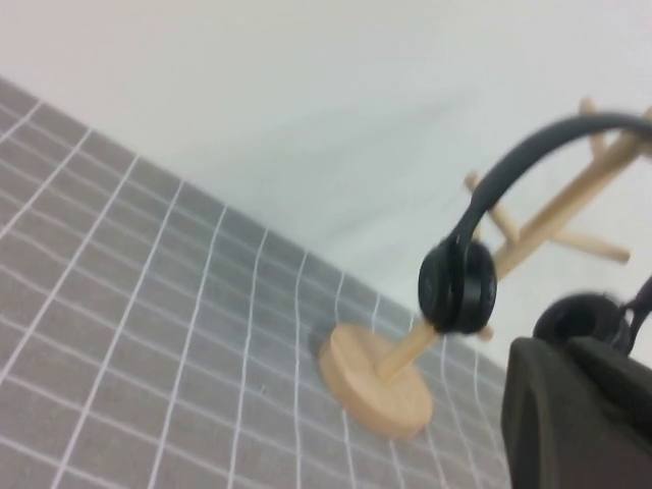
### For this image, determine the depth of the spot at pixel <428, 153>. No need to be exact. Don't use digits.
Sixty-four centimetres

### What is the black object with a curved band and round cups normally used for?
It is normally worn over the ears to listen to sound.

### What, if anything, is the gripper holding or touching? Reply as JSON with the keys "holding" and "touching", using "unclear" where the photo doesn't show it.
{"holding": "unclear", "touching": "unclear"}

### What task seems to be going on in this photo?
The black headphones seem to be being put on or taken off the wooden stand.

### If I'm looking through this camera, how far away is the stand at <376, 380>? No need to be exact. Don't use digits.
Fifty-five centimetres

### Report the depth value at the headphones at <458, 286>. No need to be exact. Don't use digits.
Forty-three centimetres

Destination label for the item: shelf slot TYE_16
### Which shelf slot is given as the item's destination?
The item's destination is shelf slot TYE_16.

